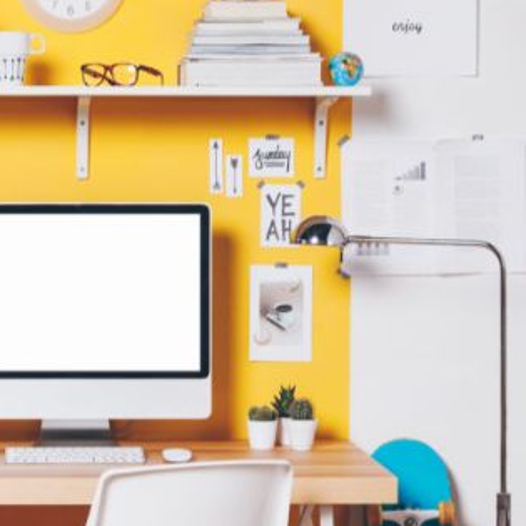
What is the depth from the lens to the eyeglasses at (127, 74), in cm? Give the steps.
Edge pixels: (80, 75), (163, 75)
True size parallel to the image plane ≈ 19.1 cm
Apparent size = 163 - 80 = 83 px
Focal length ≈ 1470 px
Distance from the camera = focal length · true size / apparent size = 1470 · 19.1 / 83 = 338.3 cm
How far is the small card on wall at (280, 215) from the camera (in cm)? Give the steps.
Edge pixels: (279, 182), (279, 247)
True size parallel to the image plane ≈ 15.3 cm
Apparent size = 247 - 182 = 65 px
Distance from the camera = focal length · true size / apparent size = 1470 · 15.3 / 65 = 346.0 cm
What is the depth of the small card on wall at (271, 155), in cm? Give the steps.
Edge pixels: (247, 157), (295, 157)
True size parallel to the image plane ≈ 11.0 cm
Apparent size = 295 - 247 = 48 px
Distance from the camera = focal length · true size / apparent size = 1470 · 11.0 / 48 = 336.9 cm
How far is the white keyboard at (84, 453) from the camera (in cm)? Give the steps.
Edge pixels: (4, 455), (145, 455)
True size parallel to the image plane ≈ 29.4 cm
Apparent size = 145 - 4 = 141 px
Distance from the camera = focal length · true size / apparent size = 1470 · 29.4 / 141 = 306.5 cm
